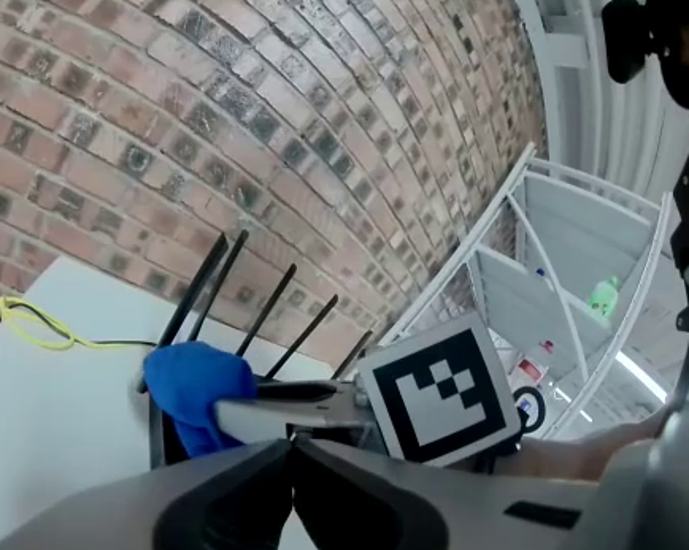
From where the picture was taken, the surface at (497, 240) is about 119.2 centimeters away.
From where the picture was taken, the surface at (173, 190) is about 35.5 centimeters away.
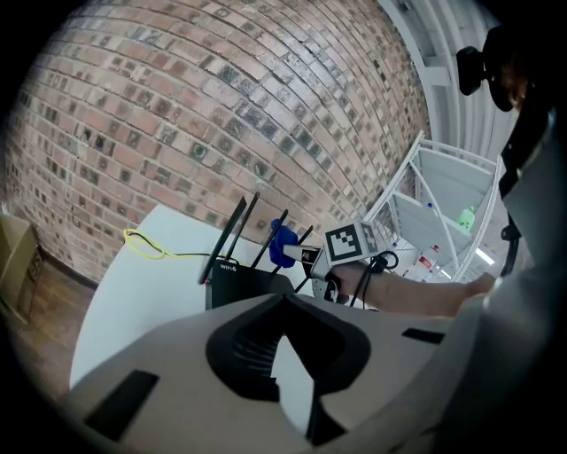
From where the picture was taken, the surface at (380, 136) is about 54.9 centimeters away.
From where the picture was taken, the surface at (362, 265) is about 21.0 centimeters away.
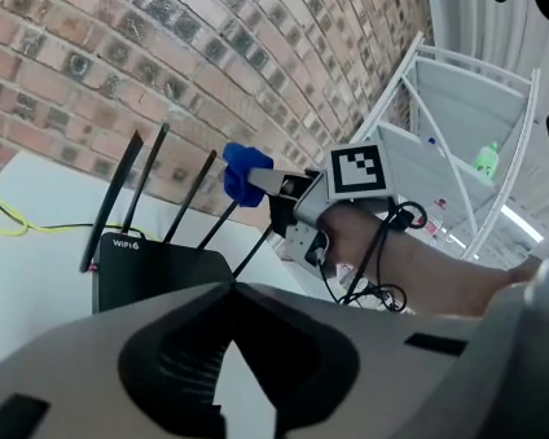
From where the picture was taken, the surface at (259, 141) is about 56.3 centimeters away.
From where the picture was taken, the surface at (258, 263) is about 62.6 centimeters away.
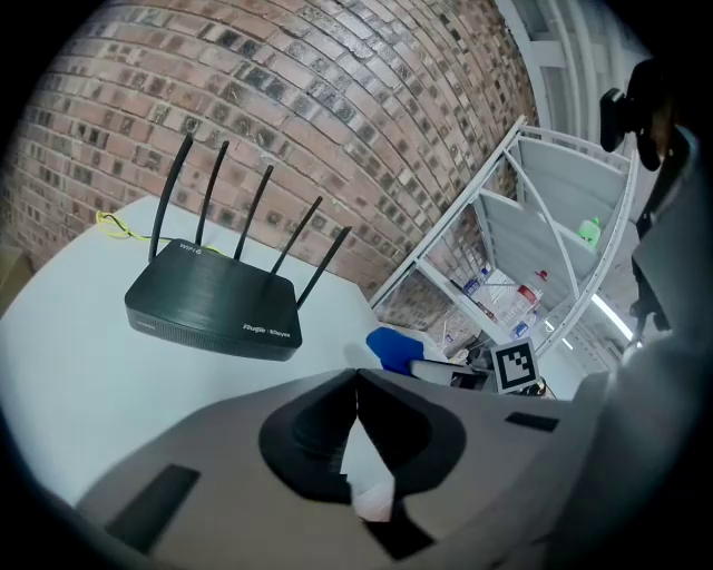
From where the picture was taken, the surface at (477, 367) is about 19.0 centimeters away.
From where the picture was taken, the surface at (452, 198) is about 67.1 centimeters away.
